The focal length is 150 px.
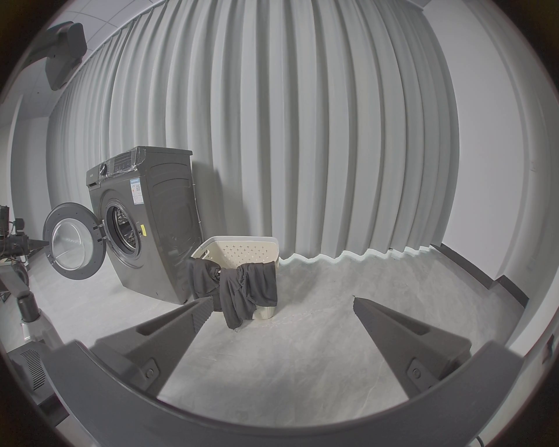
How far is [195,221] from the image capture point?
2.925 feet

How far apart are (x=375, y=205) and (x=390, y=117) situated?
2.199 ft

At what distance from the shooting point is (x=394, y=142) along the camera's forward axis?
85.5 cm

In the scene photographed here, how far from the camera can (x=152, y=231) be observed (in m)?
0.544

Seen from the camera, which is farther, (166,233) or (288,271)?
(288,271)

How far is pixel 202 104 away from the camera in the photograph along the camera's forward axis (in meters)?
0.807

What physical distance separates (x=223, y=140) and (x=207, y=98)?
37.6 cm

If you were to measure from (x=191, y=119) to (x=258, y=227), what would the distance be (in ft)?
2.929

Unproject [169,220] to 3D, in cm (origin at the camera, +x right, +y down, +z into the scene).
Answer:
(-54.4, -1.4, 65.2)

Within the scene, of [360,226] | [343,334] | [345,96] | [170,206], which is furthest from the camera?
[360,226]

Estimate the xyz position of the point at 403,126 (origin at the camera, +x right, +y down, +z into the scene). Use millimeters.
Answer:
(889, -700, 778)

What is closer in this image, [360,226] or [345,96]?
[345,96]

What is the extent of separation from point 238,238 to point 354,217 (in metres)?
0.858

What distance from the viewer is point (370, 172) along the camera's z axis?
93.6 cm

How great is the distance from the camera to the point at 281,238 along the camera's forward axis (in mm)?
1101

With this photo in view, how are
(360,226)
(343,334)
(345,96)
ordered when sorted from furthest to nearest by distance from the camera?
(360,226) → (345,96) → (343,334)

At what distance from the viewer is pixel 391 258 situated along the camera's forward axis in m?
1.097

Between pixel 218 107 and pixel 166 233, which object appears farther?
pixel 218 107

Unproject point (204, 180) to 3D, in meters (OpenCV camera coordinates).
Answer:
(-0.526, -0.299, 0.981)

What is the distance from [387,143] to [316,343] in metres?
1.317

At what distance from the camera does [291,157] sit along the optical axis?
92.0cm

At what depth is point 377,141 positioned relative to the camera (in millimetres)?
840

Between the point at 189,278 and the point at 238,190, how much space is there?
67.9 cm
